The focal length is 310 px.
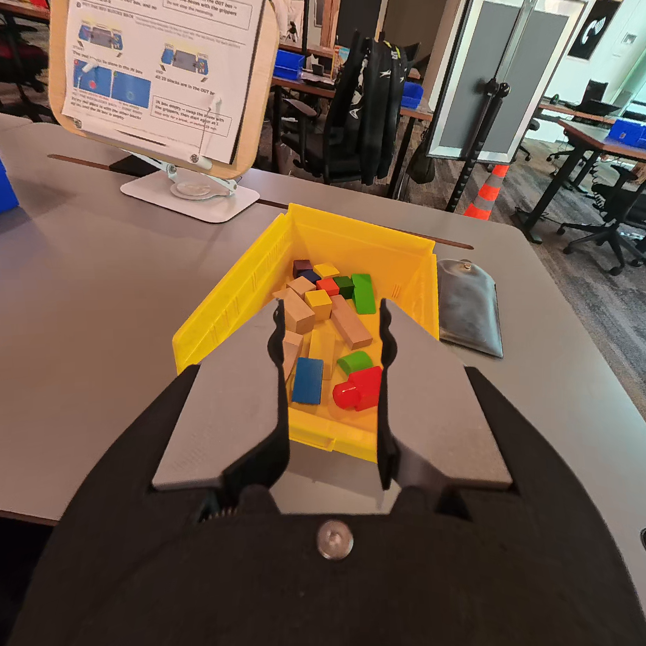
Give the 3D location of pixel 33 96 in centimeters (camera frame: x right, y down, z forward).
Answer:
(-277.7, -217.2, 310.3)

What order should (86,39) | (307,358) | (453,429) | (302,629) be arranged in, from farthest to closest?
(86,39) > (307,358) > (453,429) > (302,629)

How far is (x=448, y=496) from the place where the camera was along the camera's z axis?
0.061 meters

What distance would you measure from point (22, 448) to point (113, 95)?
499mm

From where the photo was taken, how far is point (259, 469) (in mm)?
68

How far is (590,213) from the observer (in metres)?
3.261

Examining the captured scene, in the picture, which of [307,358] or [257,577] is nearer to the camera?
[257,577]

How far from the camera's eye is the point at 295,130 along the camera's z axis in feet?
9.020

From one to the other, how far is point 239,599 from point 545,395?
0.460 metres

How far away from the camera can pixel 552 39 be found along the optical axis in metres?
0.666

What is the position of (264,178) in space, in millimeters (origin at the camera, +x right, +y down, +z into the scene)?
(-138, -344, 744)

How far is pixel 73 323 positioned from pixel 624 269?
11.455 feet

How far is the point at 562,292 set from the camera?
203.2 centimetres

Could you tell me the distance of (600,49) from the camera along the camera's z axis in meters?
4.896

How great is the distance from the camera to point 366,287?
45.6 cm

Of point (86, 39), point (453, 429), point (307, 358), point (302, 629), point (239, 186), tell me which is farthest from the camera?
point (239, 186)

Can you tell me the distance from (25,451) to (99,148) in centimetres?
73.1

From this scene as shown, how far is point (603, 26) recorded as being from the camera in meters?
4.739

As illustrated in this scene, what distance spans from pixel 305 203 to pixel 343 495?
0.591 metres

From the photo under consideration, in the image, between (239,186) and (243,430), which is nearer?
(243,430)

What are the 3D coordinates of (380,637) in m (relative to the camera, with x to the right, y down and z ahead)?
(0.008, 0.042, 0.039)

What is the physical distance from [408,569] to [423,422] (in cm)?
3.3

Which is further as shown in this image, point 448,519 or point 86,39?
point 86,39
